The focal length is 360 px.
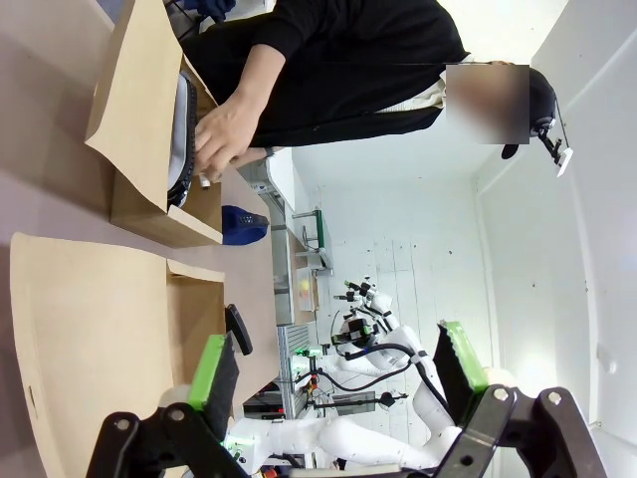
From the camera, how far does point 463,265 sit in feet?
10.15

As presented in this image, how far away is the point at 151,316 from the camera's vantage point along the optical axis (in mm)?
335

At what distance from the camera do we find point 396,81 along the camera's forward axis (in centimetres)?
67.4

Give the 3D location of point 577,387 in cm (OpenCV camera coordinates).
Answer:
(158.8, 87.8, 167.8)

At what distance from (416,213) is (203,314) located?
295.1 centimetres

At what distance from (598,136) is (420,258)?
1.91 metres

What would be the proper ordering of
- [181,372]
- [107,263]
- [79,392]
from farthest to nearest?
[181,372], [107,263], [79,392]

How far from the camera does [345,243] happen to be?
3.26 meters

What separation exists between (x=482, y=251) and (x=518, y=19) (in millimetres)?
2071

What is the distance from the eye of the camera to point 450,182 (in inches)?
131.10

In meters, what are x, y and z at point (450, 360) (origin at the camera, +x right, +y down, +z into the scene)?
(0.046, 0.041, 0.116)

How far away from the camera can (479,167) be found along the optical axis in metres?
3.11

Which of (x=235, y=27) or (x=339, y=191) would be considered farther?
(x=339, y=191)

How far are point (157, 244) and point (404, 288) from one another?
278.6cm

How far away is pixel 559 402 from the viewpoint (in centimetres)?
8.1

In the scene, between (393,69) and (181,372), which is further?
(393,69)

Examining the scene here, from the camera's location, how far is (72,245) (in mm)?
243

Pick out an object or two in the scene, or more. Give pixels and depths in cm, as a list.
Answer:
- boxes (90, 329): 24.7 cm
